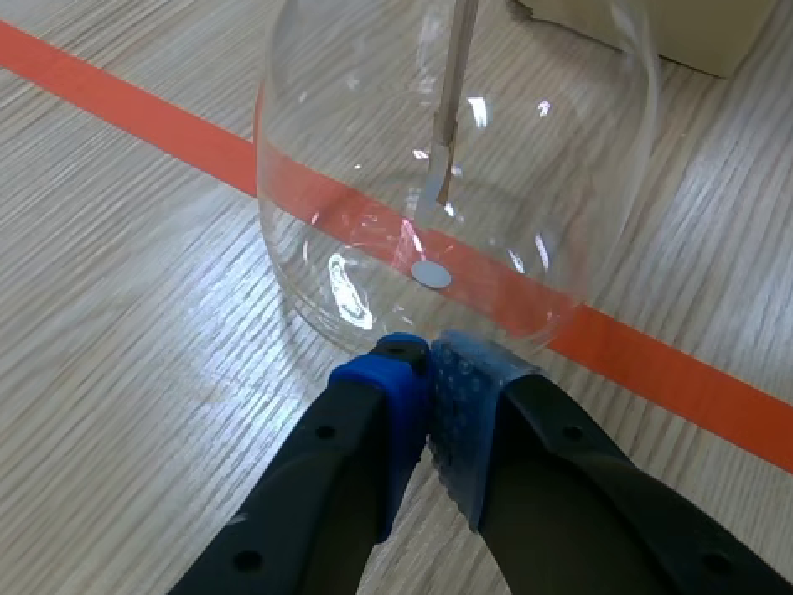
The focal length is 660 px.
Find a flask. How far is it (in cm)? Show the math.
Pixel: (574, 171)
Opposite edges: (253, 134), (654, 134)
Apparent span = 654 - 253 = 401 px
Actual span ≈ 14.3 cm
Distance = focal length × actual span / apparent span = 660 × 14.3 / 401 = 23.5 cm
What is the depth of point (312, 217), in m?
0.207
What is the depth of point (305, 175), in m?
0.217
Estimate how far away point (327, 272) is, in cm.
19.4
